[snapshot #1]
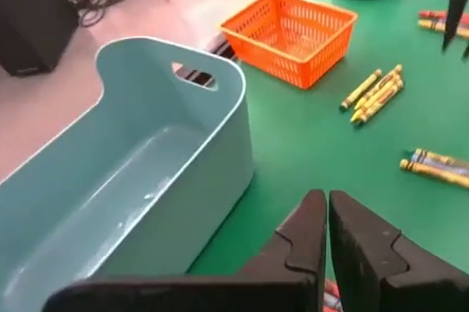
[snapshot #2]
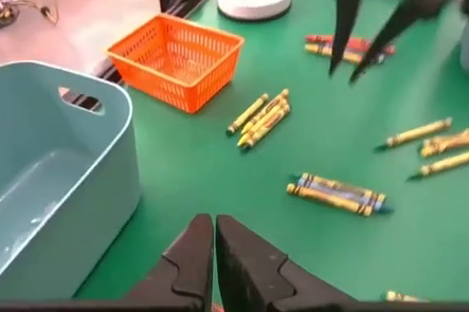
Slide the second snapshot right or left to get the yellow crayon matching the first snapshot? Right.
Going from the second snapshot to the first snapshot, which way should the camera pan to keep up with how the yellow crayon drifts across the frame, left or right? Right.
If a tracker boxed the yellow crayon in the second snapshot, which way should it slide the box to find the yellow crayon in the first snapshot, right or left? Right.
